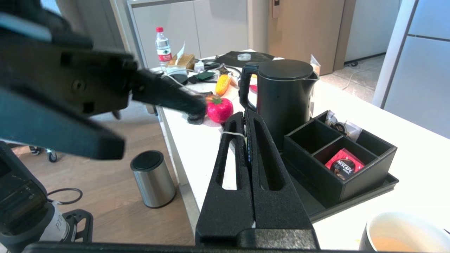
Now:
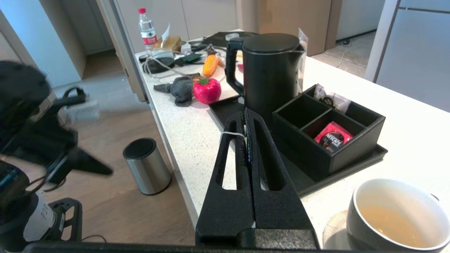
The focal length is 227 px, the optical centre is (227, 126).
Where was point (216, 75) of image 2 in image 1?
[228, 94]
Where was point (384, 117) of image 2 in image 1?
[395, 147]
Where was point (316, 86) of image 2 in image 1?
[328, 112]
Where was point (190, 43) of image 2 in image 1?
[203, 61]
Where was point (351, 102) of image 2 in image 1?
[362, 130]
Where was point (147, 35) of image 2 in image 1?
[162, 52]
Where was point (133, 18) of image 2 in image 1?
[149, 33]
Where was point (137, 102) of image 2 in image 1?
[146, 113]
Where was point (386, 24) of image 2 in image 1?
[395, 50]
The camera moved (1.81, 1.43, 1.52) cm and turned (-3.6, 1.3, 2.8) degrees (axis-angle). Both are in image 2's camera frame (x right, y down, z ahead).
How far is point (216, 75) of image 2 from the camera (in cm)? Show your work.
Same point in image 1: (228, 94)
Lens distortion: small
Without the rotation = (228, 94) rotated by (3.6, -1.3, -2.8) degrees = (221, 79)
Shift in x = 221 - 216 = 5 px, too small to triangulate
Estimated depth ≈ 85.7 cm
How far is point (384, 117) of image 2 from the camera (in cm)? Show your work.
Same point in image 1: (395, 147)
Lens distortion: small
Without the rotation = (395, 147) rotated by (3.6, -1.3, -2.8) degrees = (387, 125)
Shift in y = 125 - 117 = 8 px, too small to triangulate
Estimated depth ≈ 38.0 cm
